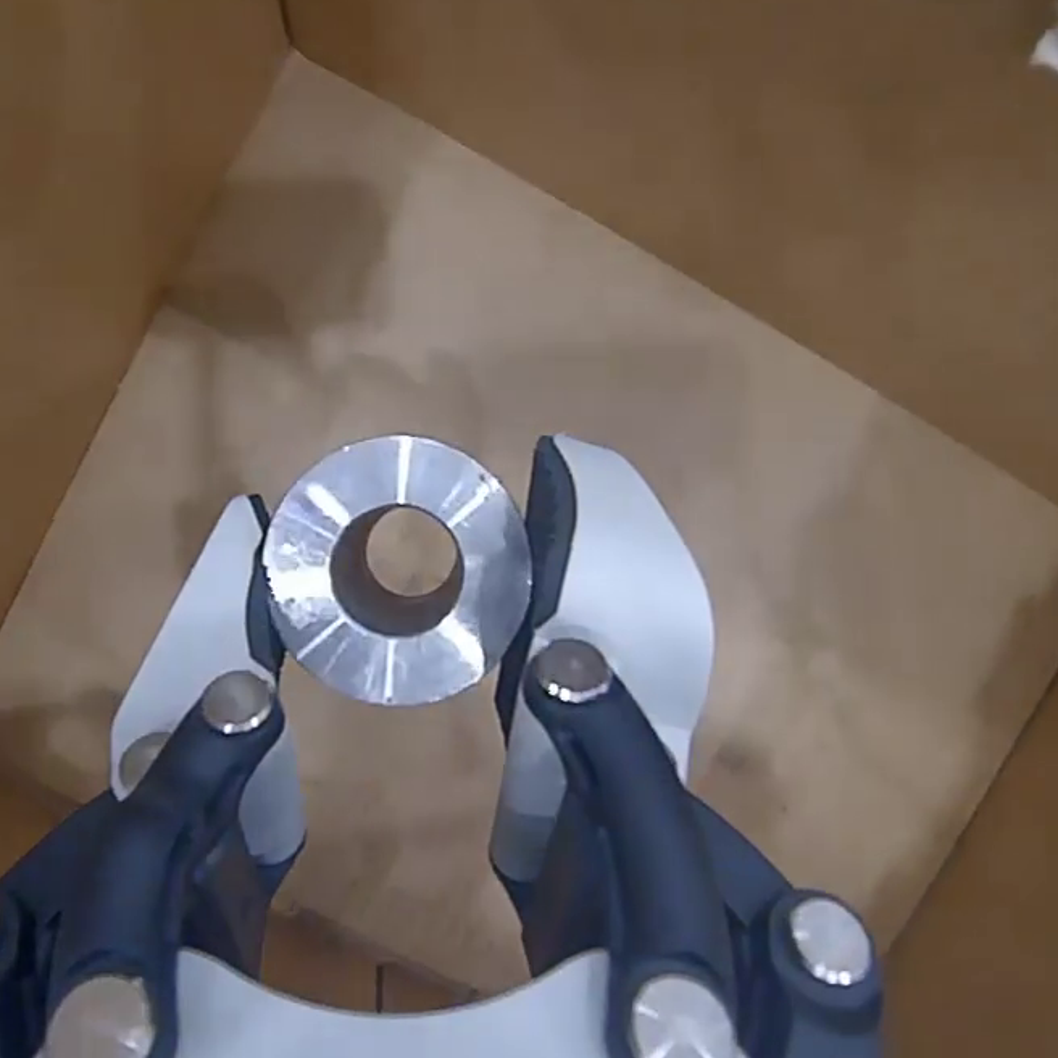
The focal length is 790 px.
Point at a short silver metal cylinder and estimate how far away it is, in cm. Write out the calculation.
Pixel: (333, 523)
Edges: (272, 594), (528, 546)
Size in pixels = √((528 − 272)² + (594 − 546)²) = 260 px
Physical size ≈ 3.6 cm
Distance from the camera = focal length × physical size ÷ size in pixels = 790 × 3.6 ÷ 260 = 10.9 cm
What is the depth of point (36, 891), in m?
0.079
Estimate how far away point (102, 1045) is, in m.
0.066
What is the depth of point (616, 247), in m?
0.224
